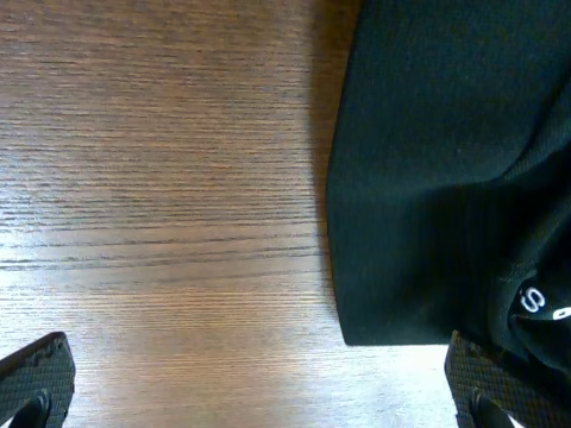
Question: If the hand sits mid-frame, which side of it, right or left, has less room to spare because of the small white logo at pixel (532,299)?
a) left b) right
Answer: b

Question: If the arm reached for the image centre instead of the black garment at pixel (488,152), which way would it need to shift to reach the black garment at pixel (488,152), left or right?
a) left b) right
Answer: b

